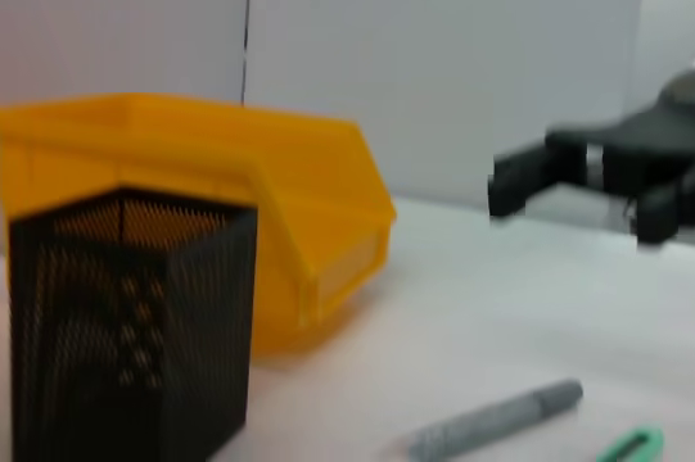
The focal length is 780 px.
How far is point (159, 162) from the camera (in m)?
0.428
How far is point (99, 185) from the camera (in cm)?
44.7
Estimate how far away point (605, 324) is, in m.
0.538
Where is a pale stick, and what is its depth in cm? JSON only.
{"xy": [501, 421], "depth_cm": 38.2}
